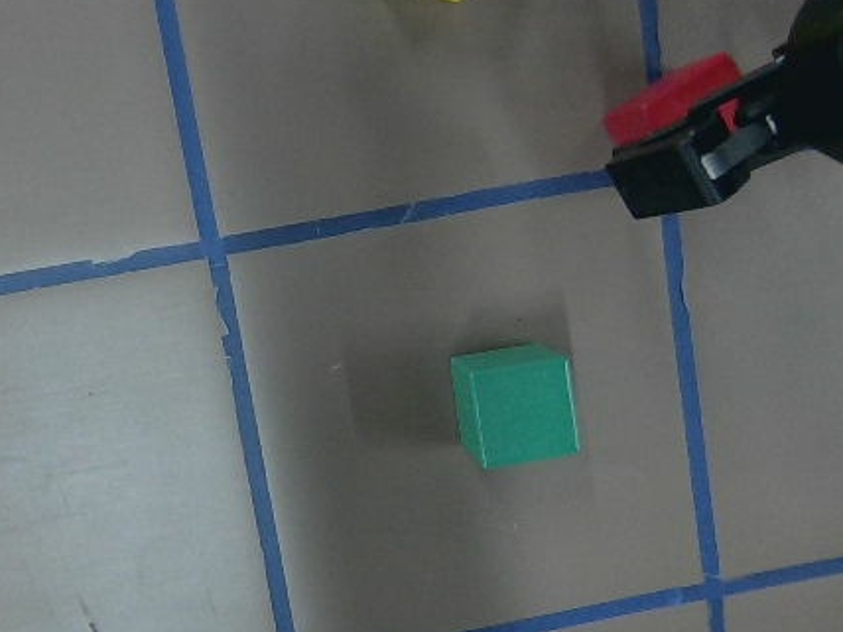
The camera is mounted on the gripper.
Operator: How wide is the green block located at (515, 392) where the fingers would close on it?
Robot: 5.8 centimetres
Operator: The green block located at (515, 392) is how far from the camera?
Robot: 44.0 centimetres
